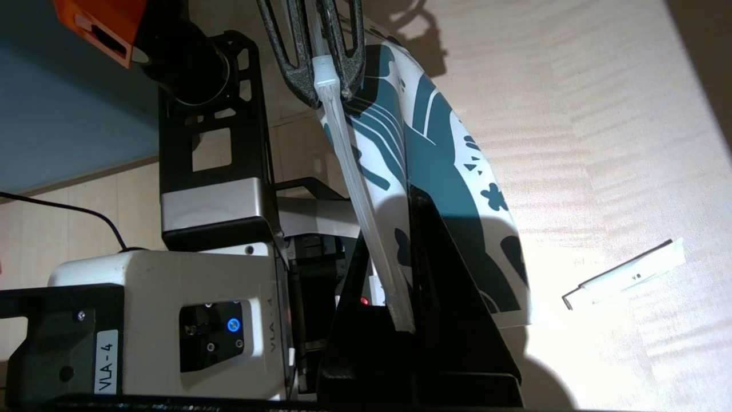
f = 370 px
What distance is the point at (96, 222) from the camera at (centimeters)? Round it.
=> Around 125 cm.
Is the point at (493, 158) nearer the camera than the point at (28, 213) is? True or false?
=> True.
what depth is the point at (47, 26) at
Give it in centimeters. Round it.
=> Around 71 cm.
